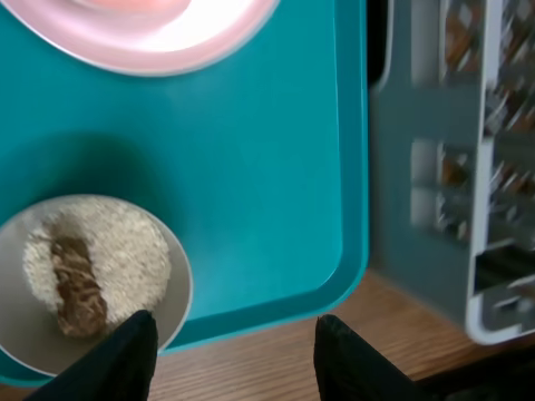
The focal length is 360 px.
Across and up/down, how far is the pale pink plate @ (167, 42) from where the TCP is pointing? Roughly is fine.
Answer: 4 centimeters left, 6 centimeters up
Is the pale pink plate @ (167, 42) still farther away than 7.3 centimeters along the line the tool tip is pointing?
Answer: yes
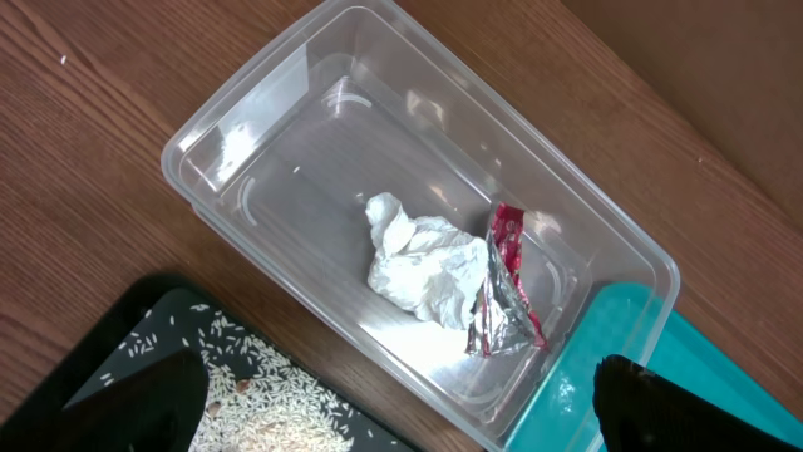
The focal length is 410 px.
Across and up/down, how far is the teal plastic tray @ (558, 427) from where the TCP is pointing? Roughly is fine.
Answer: 14 centimeters right, 24 centimeters down
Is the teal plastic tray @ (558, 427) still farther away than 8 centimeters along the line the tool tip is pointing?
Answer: yes
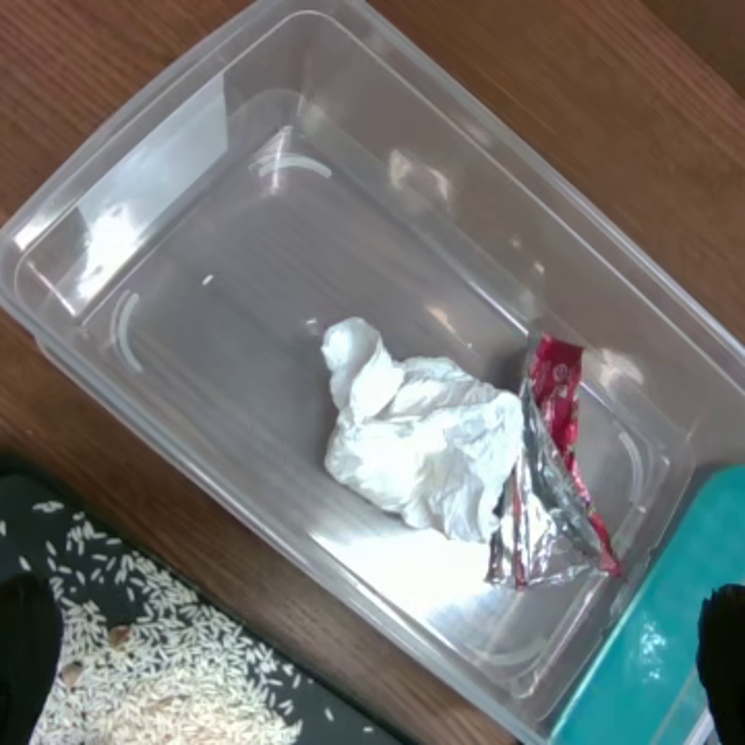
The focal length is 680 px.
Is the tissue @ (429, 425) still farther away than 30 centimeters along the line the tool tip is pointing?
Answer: no
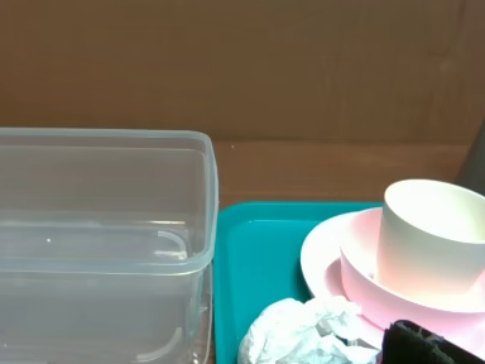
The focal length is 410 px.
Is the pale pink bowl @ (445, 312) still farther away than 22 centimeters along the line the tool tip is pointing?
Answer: no
